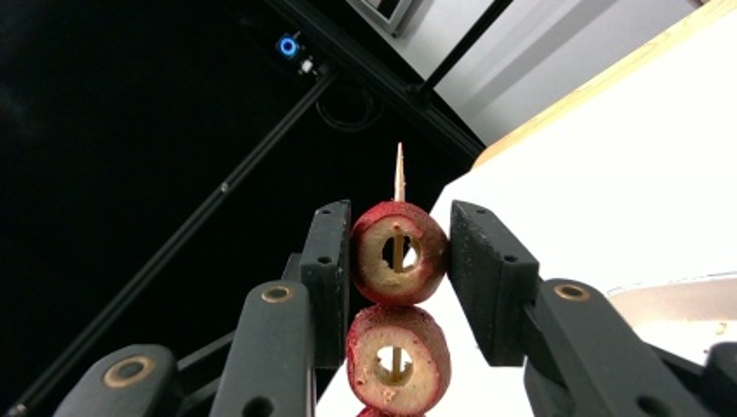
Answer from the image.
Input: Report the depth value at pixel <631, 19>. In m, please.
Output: 1.25
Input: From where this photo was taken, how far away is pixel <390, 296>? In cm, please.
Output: 9
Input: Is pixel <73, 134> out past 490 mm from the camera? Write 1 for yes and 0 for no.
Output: 1
